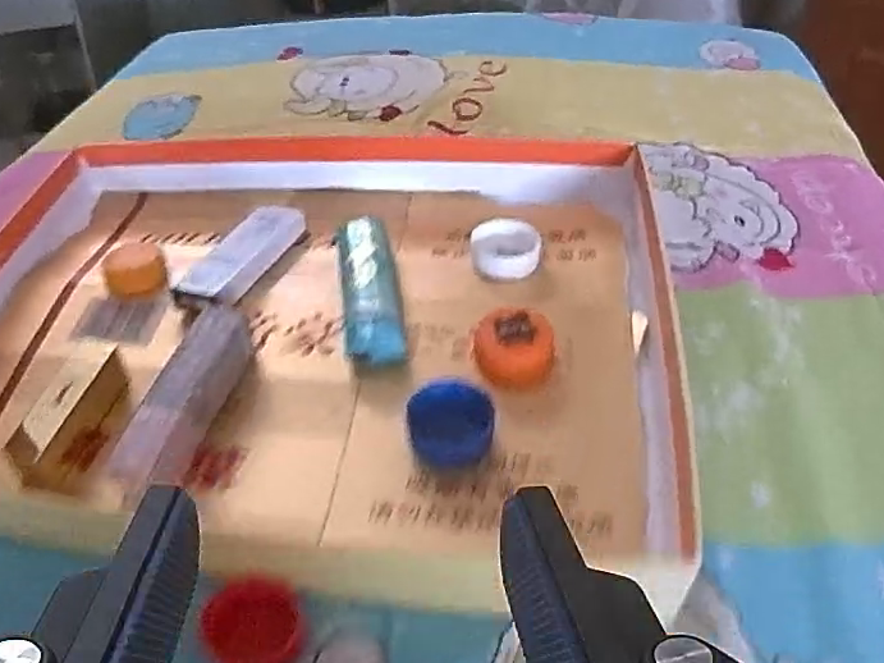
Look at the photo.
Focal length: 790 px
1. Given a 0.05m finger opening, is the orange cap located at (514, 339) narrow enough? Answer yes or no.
Yes
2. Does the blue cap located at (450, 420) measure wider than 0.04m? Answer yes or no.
No
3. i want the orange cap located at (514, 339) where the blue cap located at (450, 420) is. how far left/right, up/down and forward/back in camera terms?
0.026m left; 0.026m down; 0.024m back
